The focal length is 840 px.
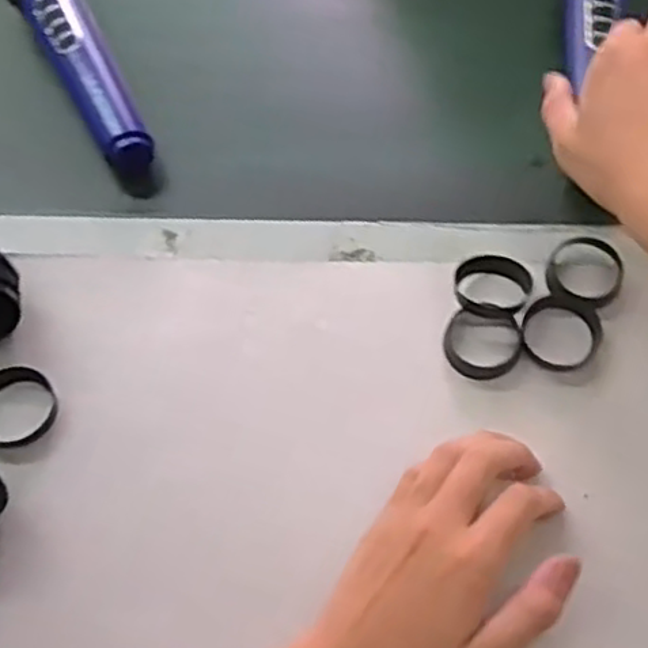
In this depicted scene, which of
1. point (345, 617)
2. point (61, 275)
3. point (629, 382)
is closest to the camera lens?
point (345, 617)

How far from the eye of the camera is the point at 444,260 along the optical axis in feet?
1.596

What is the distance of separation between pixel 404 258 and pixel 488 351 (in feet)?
0.266

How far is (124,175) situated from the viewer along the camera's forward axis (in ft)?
1.805

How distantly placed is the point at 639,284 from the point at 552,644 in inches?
8.15

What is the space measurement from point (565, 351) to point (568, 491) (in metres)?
0.081

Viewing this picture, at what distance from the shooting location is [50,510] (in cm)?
44.9

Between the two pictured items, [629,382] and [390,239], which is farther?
[390,239]

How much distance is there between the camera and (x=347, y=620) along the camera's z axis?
13.81 inches

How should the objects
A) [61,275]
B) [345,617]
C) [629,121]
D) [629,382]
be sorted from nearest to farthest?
[345,617] < [629,121] < [629,382] < [61,275]

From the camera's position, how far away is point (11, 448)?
461 millimetres

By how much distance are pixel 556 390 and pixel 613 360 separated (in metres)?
0.036

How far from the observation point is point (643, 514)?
404 mm

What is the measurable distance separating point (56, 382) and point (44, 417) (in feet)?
0.069

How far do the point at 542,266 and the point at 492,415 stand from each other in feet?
0.314

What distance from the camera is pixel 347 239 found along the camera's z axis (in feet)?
1.674

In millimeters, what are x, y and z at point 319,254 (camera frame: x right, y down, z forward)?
(-1, -40, 506)

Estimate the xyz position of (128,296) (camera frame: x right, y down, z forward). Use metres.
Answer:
(-0.110, -0.014, 0.495)

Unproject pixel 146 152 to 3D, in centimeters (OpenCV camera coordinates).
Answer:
(-10.9, -10.5, 55.1)

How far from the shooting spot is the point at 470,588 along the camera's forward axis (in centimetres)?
34.6

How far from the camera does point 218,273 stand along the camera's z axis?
50.9cm

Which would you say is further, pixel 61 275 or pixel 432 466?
pixel 61 275

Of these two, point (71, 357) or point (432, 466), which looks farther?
point (71, 357)
